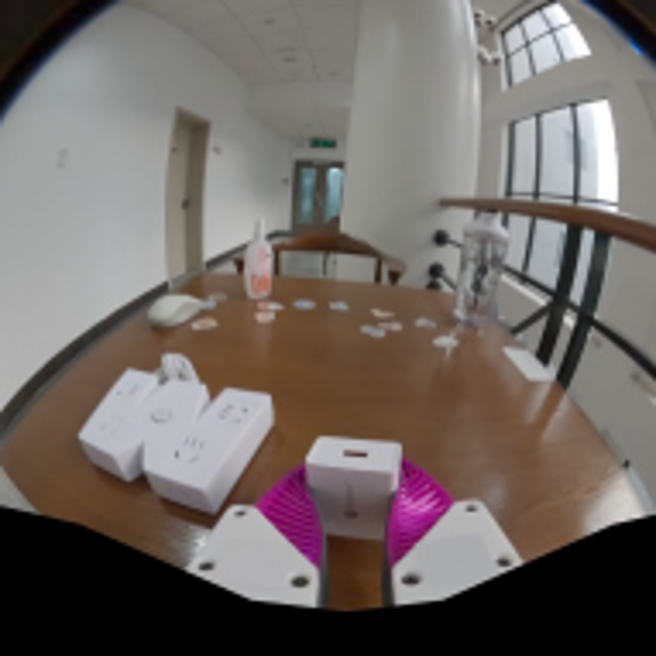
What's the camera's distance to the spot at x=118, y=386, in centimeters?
Maybe 22.9 centimeters.
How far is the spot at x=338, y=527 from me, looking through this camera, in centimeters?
The spot at x=338, y=527 sits about 12.6 centimeters away.
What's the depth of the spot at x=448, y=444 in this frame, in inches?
About 9.3 inches.
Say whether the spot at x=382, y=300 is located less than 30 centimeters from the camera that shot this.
nope
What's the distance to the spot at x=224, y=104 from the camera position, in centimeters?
317.6 centimeters from the camera.
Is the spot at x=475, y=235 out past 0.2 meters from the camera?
yep
